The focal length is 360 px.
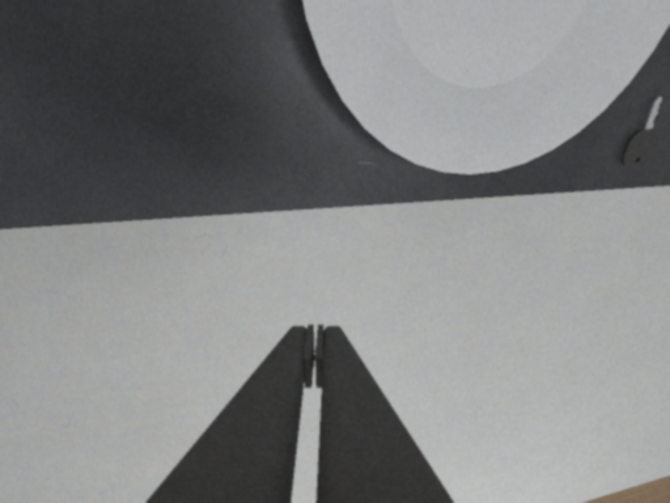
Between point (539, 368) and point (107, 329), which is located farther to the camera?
point (539, 368)

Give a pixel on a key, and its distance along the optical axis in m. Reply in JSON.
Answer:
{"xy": [643, 140], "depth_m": 0.260}

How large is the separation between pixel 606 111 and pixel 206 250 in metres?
0.282

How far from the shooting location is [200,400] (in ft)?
0.917

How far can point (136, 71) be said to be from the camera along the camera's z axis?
17.0 cm

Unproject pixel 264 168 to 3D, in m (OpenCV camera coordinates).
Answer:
(-0.040, -0.048, 0.206)

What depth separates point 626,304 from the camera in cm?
35.8

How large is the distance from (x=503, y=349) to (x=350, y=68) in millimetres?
292

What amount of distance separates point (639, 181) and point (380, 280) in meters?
0.221

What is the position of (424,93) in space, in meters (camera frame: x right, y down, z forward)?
(0.050, -0.088, 0.200)

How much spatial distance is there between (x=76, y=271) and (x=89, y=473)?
0.191m

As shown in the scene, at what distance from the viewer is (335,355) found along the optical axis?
10.1 cm

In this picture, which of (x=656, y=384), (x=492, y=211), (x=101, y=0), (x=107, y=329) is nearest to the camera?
(x=101, y=0)

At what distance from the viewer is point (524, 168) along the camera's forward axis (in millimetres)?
250

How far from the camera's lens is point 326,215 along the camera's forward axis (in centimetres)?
23.0

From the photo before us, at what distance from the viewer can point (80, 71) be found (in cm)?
16.5

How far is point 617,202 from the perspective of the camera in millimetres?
287

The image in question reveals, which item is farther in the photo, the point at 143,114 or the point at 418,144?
the point at 418,144
